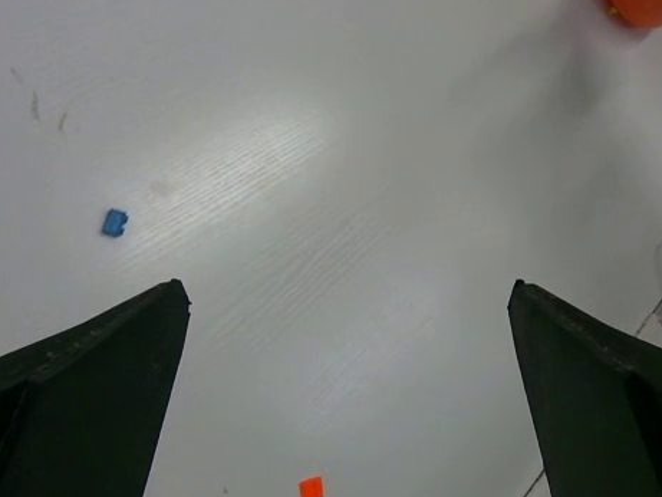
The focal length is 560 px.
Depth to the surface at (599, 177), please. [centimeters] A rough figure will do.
~60 centimeters.
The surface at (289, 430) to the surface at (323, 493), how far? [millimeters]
~55 millimeters.
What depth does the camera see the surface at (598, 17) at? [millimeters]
~630 millimeters.
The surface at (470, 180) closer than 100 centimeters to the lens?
Yes.
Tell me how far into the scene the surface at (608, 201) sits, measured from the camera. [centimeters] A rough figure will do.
~60 centimeters.
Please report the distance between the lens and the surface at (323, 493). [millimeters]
~418 millimeters.
